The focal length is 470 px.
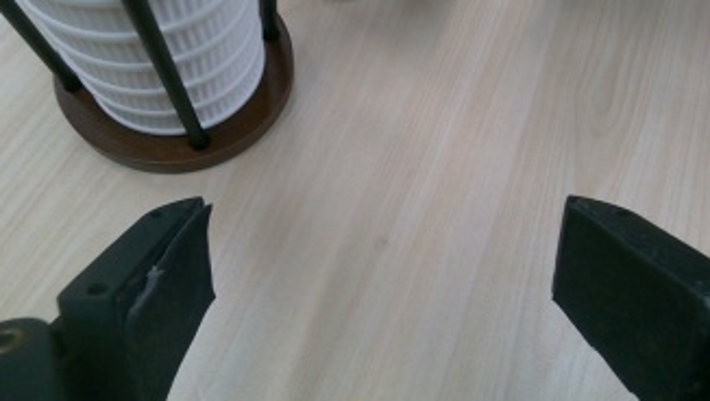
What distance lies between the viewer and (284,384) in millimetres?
181

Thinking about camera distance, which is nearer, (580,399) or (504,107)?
(580,399)

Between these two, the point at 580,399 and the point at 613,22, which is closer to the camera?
the point at 580,399

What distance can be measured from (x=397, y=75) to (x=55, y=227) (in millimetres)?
170

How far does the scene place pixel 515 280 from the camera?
0.677ft

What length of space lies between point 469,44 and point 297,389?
0.189 meters

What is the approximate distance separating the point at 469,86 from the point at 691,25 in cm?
14.7

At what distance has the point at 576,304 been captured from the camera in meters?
0.092

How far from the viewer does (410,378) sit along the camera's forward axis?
18.7cm

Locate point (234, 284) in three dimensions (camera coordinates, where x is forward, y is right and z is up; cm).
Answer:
(19.2, -4.9, -3.4)

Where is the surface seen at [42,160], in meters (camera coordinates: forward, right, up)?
(0.201, -0.137, 0.018)

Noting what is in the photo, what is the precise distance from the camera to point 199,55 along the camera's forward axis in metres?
0.161

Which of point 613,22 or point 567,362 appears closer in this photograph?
point 567,362

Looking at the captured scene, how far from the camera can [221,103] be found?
19.3 centimetres

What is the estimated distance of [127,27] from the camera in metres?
0.138

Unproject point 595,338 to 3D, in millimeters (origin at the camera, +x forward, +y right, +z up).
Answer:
(87, 44, -25)

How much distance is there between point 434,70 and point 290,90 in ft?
0.243

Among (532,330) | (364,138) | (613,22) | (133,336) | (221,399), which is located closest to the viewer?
(133,336)

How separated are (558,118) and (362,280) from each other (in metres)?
0.130

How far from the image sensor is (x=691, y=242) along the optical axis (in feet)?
0.731

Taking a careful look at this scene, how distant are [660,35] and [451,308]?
0.204 meters

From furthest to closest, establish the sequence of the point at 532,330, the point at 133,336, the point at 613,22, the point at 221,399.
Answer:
the point at 613,22
the point at 532,330
the point at 221,399
the point at 133,336

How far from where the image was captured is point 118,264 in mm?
71
